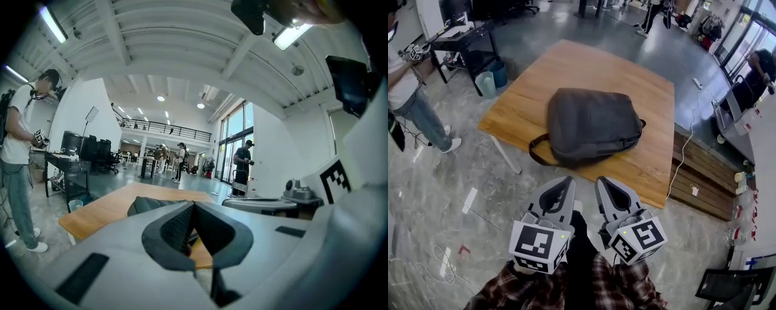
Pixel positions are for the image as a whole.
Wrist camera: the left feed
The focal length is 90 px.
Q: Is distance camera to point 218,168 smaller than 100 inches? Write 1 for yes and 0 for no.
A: 0
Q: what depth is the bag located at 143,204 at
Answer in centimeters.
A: 40.4
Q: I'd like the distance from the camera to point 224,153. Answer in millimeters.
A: 5577
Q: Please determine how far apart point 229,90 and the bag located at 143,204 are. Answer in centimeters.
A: 222.4
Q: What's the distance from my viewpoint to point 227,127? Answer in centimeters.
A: 576.0
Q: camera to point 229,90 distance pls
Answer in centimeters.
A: 157.6
